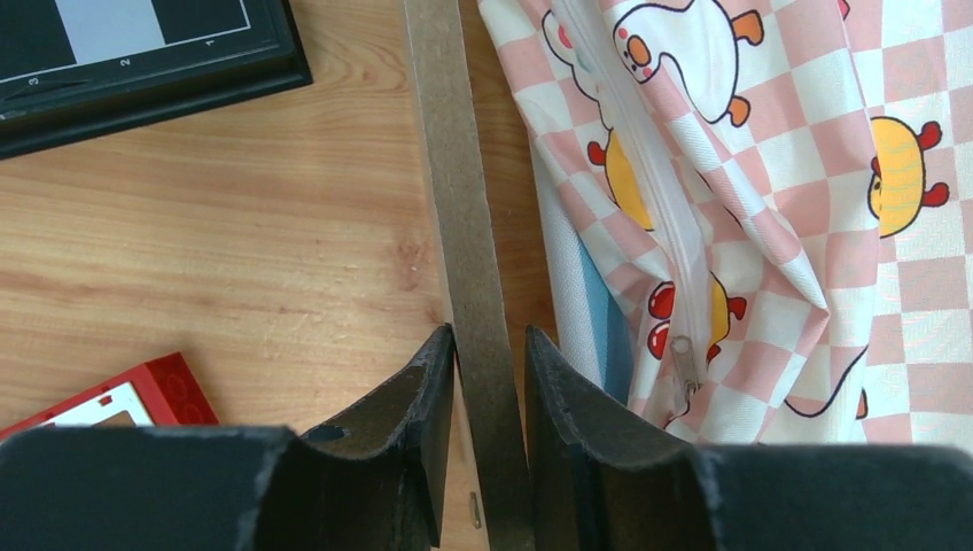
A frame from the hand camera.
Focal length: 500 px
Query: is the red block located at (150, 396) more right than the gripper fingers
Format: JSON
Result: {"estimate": false}
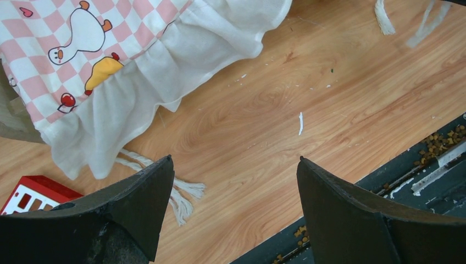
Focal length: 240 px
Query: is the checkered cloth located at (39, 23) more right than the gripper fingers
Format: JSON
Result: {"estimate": false}
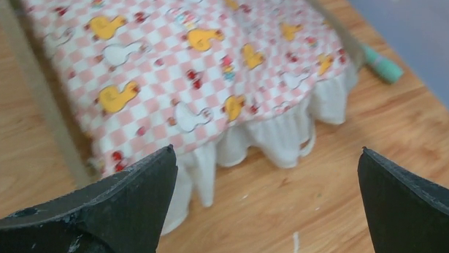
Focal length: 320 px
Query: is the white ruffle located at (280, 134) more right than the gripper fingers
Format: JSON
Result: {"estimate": true}
